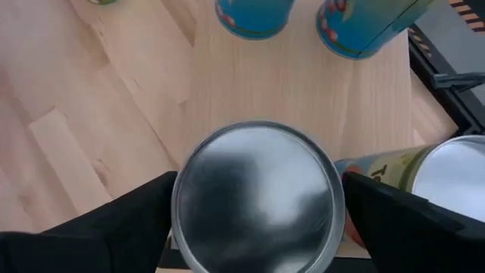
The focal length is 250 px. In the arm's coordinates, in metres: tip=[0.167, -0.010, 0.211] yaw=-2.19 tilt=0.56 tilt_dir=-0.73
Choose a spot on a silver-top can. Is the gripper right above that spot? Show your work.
Silver-top can: pixel (257, 199)
Where the gripper would land: (265, 180)
Gap right in the image: about -0.006 m
Gap up in the image: about -0.008 m
Image right, in the arm's axes = (cos(yaw), sin(yaw)) = (cos(-2.19), sin(-2.19)) = (-0.580, -0.814)
Image up, in the arm's axes = (-sin(yaw), cos(yaw)) = (0.814, -0.580)
Move = gap right * image right + gap up * image up = -0.006 * (-0.580, -0.814) + (-0.008) * (0.814, -0.580) = (-0.003, 0.010) m
New position = tip + move = (0.167, -0.010) + (-0.003, 0.010) = (0.164, 0.000) m
Length of the move = sqrt((-0.003)^2 + 0.010^2) = 0.010 m
Lined up (within 0.02 m)? 0.010 < 0.02, so yes
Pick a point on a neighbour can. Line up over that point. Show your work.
Neighbour can: pixel (443, 178)
Where the gripper would land: (265, 180)
Gap right in the image: about 0.075 m
Gap up in the image: about 0.000 m
Image right, in the arm's axes = (cos(yaw), sin(yaw)) = (cos(-2.19), sin(-2.19)) = (-0.580, -0.814)
Image up, in the arm's axes = (-sin(yaw), cos(yaw)) = (0.814, -0.580)
Move = gap right * image right + gap up * image up = 0.075 * (-0.580, -0.814) + 0.000 * (0.814, -0.580) = (-0.043, -0.061) m
New position = tip + move = (0.167, -0.010) + (-0.043, -0.061) = (0.124, -0.071) m
Length of the move = sqrt((-0.043)^2 + (-0.061)^2) = 0.075 m
Lined up to begin with (within 0.02 m)? 0.075 >= 0.02, so no
